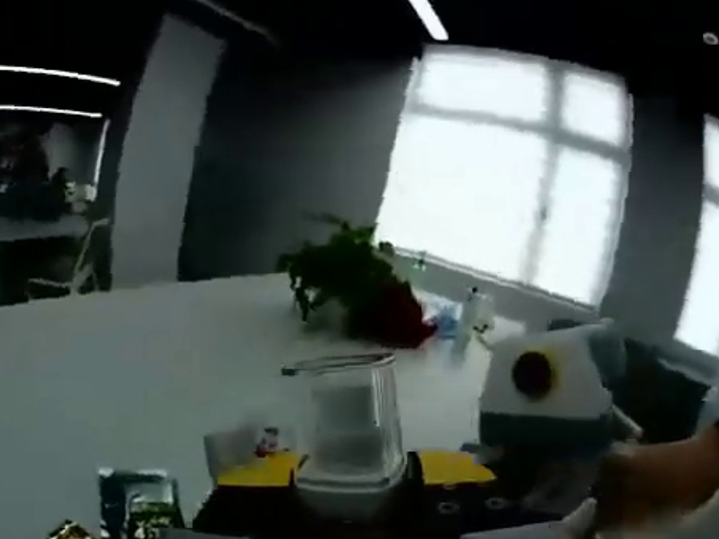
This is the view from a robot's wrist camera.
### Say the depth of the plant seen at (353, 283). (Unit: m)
Around 1.007 m

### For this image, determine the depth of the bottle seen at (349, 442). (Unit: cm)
Around 8.7 cm

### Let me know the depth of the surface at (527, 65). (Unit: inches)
Around 79.6 in

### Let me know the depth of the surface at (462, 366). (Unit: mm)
Around 988 mm

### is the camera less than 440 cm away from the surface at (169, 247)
Yep

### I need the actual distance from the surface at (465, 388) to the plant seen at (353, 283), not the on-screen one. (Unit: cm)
Around 44.4 cm

